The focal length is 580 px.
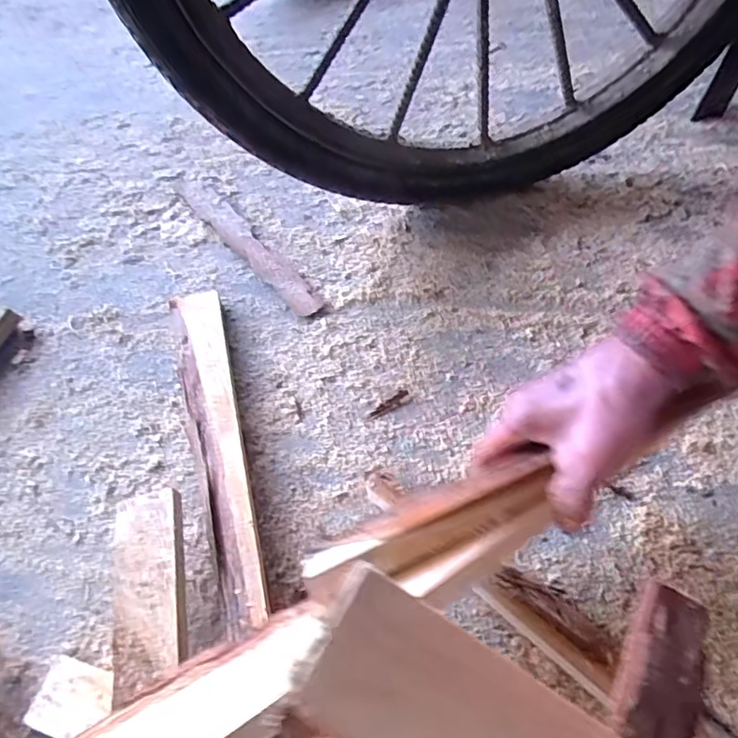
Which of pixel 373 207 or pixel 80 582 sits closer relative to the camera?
pixel 80 582

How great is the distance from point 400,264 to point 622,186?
11.45 inches

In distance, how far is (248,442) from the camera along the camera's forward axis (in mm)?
513

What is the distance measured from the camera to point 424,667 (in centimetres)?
19.7

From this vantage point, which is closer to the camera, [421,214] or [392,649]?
[392,649]

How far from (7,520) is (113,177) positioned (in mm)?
476

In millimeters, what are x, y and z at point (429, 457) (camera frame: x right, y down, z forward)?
(51, 75, 492)

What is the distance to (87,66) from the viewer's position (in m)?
0.950

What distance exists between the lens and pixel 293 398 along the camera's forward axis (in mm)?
541

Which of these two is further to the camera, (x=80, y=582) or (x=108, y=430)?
(x=108, y=430)

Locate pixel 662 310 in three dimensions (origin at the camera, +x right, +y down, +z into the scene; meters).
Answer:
(0.160, -0.032, 0.318)

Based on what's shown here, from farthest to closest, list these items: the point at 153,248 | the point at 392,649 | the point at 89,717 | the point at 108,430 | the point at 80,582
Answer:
the point at 153,248 > the point at 108,430 > the point at 80,582 > the point at 89,717 > the point at 392,649

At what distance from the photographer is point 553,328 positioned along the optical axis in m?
0.574

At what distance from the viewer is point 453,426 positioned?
51.0 cm

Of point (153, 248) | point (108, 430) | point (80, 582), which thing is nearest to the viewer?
point (80, 582)

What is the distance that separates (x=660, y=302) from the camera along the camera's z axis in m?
0.319

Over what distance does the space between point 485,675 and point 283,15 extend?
1025 millimetres

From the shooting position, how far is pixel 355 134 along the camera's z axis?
602mm

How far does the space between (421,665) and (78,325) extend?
547mm

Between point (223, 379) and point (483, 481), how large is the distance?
27.3 cm

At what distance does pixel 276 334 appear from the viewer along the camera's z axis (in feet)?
1.954

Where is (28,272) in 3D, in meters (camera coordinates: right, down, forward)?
(-0.389, -0.110, 0.664)

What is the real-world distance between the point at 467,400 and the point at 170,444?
270mm
